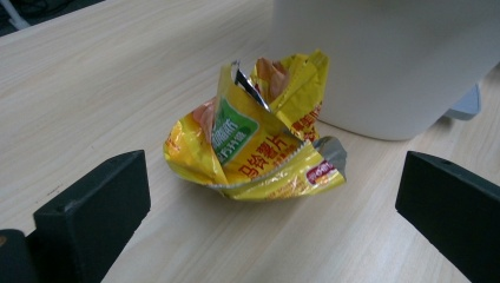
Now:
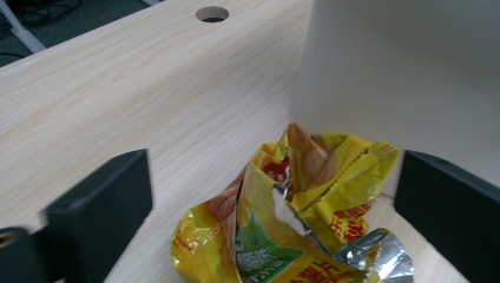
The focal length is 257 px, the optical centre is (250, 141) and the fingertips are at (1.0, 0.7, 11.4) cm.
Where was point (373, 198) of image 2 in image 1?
[317, 105]
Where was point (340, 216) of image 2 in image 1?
[296, 128]
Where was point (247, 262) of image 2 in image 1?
[218, 137]
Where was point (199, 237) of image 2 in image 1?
[185, 138]
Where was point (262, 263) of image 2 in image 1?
[228, 133]
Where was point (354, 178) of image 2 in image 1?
[301, 87]
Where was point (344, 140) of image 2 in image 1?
[294, 59]
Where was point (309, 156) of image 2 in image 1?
[272, 80]
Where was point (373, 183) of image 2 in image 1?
[315, 89]
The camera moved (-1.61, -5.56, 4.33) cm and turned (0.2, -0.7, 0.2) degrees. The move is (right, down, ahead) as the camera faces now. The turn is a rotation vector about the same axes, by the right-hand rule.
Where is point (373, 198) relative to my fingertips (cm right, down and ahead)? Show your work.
In image 1: (317, 105)
Lens distortion: small
Corrected for the turn = (317, 105) rotated by (-0.2, 0.7, -0.2) degrees = (320, 106)
Disparity in y = 106 - 198 = -92 px
Pixels from centre = 106 - 141 = -35 px
Depth = (focal length · move down - pixels from centre · move ahead) / disparity = (257 · (-5.56) - (-35) · 4.33) / (-92) = (-1428.92 - (-151.55)) / (-92) = -1277.37 / (-92) = 13.9 cm
Right of the camera = (x - centre x) · depth / focal length = (373 - 250) · 13.9 / 257 = 6.7 cm
Down from the camera = (y - centre y) · depth / focal length = (198 - 141) · 13.9 / 257 = 3.1 cm
From the fingertips = (right, down, depth) - fingertips = (6.7, 3.1, 13.9) - (1.0, 0.7, 11.4) = (5.7, 2.4, 2.5) cm
Between the fingers? no
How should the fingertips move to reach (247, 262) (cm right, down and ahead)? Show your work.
In image 1: (218, 137)
Lens distortion: small
Corrected for the turn = (218, 137) rotated by (-0.2, 0.7, -0.2) degrees = (221, 138)
Disparity in y = 138 - 262 = -124 px
Pixels from centre = 138 - 141 = -3 px
Depth = (focal length · move down - pixels from centre · move ahead) / disparity = (257 · (-5.56) - (-3) · 4.33) / (-124) = (-1428.92 - (-12.99)) / (-124) = -1415.93 / (-124) = 11.4 cm
Right of the camera = (x - centre x) · depth / focal length = (247 - 250) · 11.4 / 257 = -0.1 cm
Down from the camera = (y - centre y) · depth / focal length = (262 - 141) · 11.4 / 257 = 5.4 cm
From the fingertips = (right, down, depth) - fingertips = (-0.1, 5.4, 11.4) - (1.0, 0.7, 11.4) = (-1.1, 4.7, 0.0) cm
Between the fingers? no
